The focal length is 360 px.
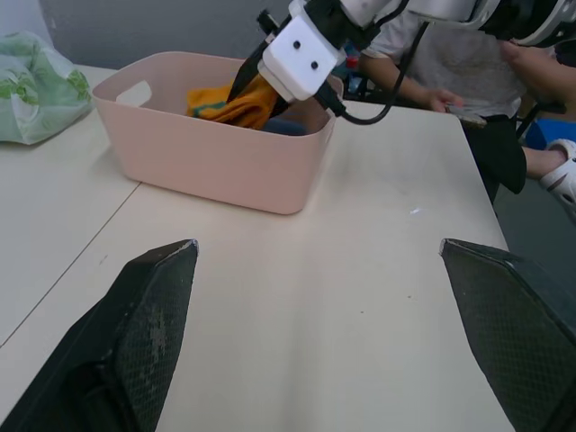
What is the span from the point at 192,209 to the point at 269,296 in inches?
5.52

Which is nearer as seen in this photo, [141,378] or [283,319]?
[141,378]

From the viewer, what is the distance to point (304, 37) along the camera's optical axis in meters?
0.25

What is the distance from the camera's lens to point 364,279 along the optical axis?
0.30 m

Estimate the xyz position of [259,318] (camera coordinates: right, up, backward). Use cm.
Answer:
(-2.2, -7.9, -27.4)

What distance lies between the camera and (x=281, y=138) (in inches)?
11.47

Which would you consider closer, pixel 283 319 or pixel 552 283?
pixel 552 283

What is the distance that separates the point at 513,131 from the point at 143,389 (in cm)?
101.4

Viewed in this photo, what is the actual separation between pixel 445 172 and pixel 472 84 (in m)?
0.61

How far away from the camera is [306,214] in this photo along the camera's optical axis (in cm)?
36.9

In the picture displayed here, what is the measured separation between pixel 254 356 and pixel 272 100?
21.8 cm

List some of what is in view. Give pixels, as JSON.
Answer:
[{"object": "pink container", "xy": [217, 153]}]

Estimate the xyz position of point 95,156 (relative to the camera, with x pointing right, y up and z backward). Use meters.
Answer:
(-0.247, 0.076, -0.451)

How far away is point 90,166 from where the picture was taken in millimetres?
433

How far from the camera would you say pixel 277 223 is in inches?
14.09

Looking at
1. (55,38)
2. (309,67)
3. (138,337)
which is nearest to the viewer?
(138,337)

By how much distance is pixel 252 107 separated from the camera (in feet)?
1.06

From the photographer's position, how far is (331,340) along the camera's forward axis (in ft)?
0.85
